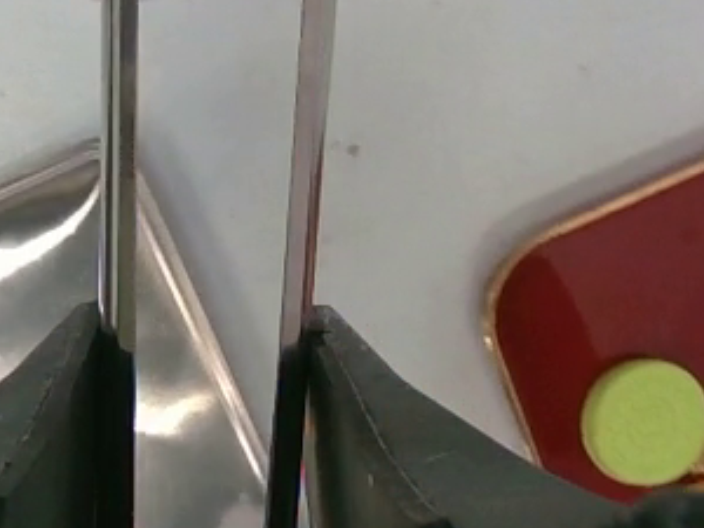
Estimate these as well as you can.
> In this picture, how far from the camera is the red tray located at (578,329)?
33.7 centimetres
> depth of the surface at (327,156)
31.0 centimetres
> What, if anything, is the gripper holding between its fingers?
Nothing
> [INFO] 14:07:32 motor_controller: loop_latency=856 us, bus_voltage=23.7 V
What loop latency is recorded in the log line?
856 us
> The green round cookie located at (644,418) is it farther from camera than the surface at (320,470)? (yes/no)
Yes
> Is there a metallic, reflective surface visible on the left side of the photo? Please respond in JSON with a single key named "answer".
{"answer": "yes"}
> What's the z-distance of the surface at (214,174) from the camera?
30.1 centimetres
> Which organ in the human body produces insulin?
The pancreas
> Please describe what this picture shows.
The picture shows two gripper fingers above a pale surface, with a shiny silver tray-like object on the left and a yellow-green round item on a red tray with a gold-coloured rim on the right.
